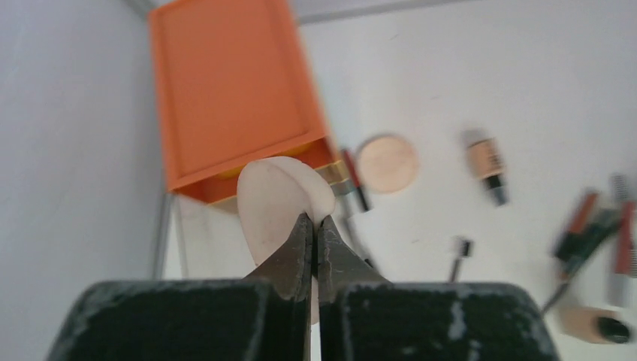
Of the two, the surface at x=354, y=115 and the surface at x=285, y=23, the farther is the surface at x=354, y=115.
Of the surface at x=278, y=279 and the surface at x=86, y=201, the lower depth value goes to the surface at x=278, y=279.
The surface at x=491, y=19 is at a depth of 52.0 cm.
Looking at the surface at x=150, y=204 and the surface at x=243, y=195, the one further back is the surface at x=150, y=204.
Measured in 3D, the distance from the surface at x=278, y=279 to the surface at x=86, y=201 is 51.2 cm.
